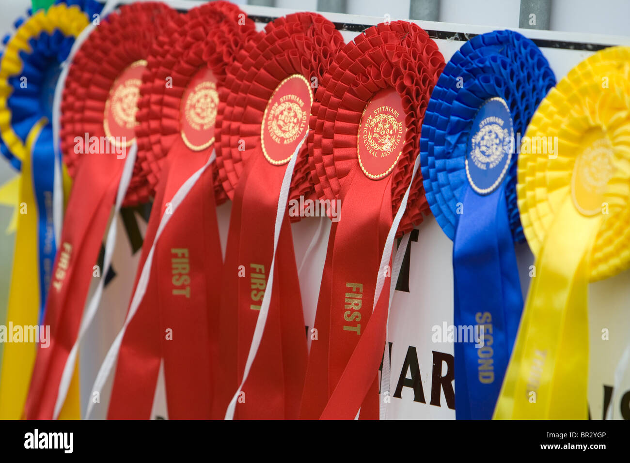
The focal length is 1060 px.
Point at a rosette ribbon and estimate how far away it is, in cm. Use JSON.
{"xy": [263, 218], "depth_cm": 65.0}
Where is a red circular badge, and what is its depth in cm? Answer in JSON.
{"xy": [381, 134], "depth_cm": 62.1}
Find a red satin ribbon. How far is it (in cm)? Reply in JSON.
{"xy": [87, 184], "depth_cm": 73.9}
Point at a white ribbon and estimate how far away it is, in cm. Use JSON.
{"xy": [270, 280], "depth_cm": 63.6}
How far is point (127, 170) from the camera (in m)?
0.722
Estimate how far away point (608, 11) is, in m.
0.576
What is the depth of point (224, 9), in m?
0.698
